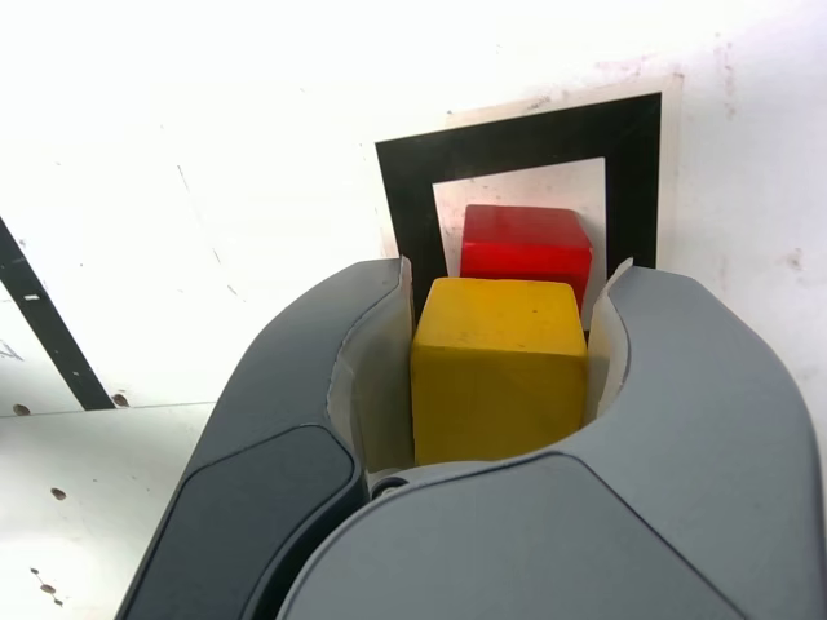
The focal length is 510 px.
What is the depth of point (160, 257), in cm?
21.7
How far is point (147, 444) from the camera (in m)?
0.277
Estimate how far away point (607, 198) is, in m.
0.181
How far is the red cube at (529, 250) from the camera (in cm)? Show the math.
Real size ~ 4.1 cm
Edge pixels: (461, 236), (593, 263)
Size in the image = sqrt((593 - 461)**2 + (263 - 236)**2) = 135 px
Distance = focal length * real size / size in the image = 510 * 4.1 / 135 = 15.5 cm
